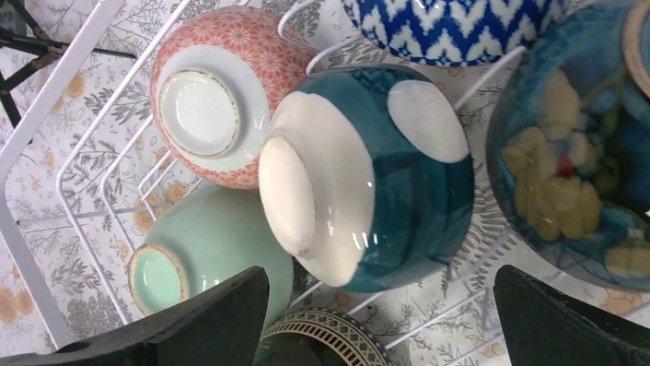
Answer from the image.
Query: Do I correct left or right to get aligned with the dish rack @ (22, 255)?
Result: left
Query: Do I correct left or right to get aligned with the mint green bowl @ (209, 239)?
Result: left
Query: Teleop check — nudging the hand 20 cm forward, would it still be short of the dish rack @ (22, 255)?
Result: no
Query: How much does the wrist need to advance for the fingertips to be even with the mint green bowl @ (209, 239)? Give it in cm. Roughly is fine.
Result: around 7 cm
